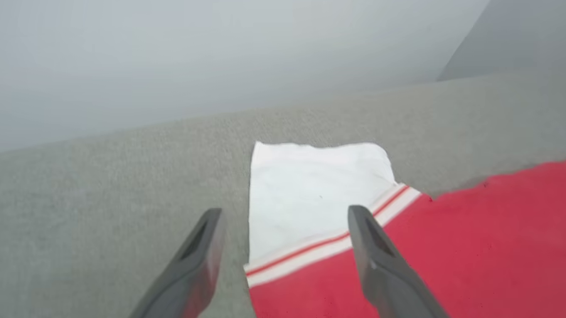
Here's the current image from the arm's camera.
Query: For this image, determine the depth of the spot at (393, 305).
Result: The camera is 0.066 m from the spot at (393, 305).
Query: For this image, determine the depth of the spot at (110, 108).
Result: The camera is 0.444 m from the spot at (110, 108).
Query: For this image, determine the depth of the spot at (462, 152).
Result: The camera is 0.325 m from the spot at (462, 152).
